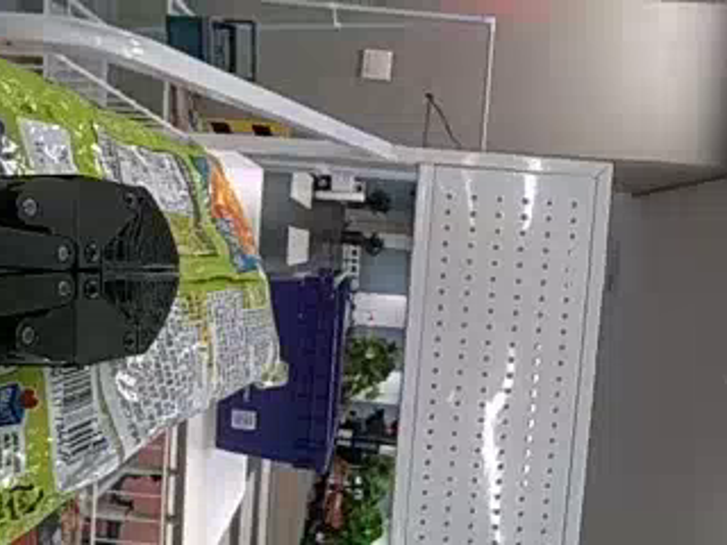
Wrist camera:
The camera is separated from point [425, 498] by 0.5 m.
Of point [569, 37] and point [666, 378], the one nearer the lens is point [569, 37].
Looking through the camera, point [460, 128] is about 2.1 m away.
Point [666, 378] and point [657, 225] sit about 0.8 m from each other.
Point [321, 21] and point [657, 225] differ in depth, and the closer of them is point [321, 21].
